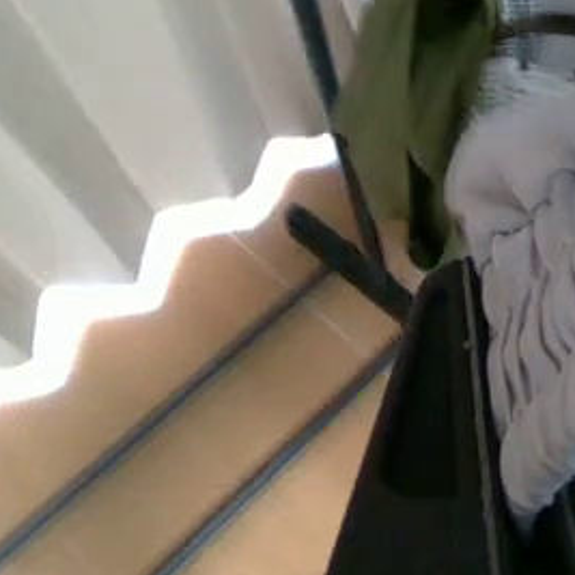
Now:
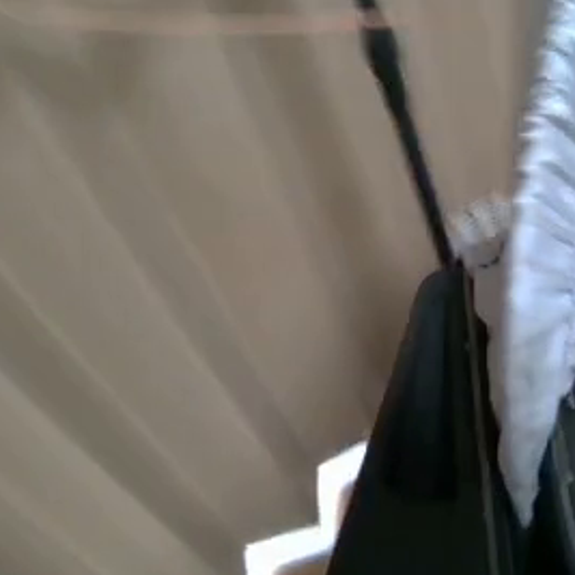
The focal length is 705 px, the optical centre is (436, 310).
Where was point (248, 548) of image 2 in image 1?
[44, 290]
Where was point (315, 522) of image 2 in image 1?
[134, 272]
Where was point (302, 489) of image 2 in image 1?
[124, 231]
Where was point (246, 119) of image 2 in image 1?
out of view
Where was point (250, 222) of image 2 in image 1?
out of view
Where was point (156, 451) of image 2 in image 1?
out of view
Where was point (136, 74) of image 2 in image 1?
out of view
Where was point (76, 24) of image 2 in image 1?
out of view
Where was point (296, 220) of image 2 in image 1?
out of view
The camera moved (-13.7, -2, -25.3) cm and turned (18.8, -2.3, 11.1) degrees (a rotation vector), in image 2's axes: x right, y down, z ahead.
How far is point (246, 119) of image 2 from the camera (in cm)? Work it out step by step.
Match in image 1: out of view, so can't triangulate
Depth by eye ≈ 88.1 cm
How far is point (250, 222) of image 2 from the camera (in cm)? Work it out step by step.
Match in image 1: out of view, so can't triangulate
Depth by eye ≈ 93.2 cm
